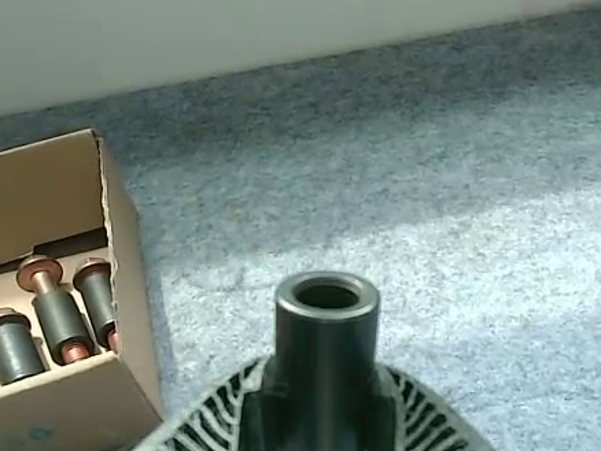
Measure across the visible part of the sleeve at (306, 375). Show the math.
Physical span ≈ 2.2 cm
Endpoints: (264, 375), (378, 375)
Apparent span = 378 - 264 = 114 px
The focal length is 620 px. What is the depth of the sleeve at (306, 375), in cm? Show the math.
Depth = focal length * physical span / apparent span = 620 * 2.2 / 114 = 12.0 cm
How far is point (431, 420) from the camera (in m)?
0.11
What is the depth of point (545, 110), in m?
0.38
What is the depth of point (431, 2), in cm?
44.3
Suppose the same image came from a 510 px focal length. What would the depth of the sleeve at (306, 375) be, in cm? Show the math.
Depth = focal length * physical span / apparent span = 510 * 2.2 / 114 = 9.8 cm
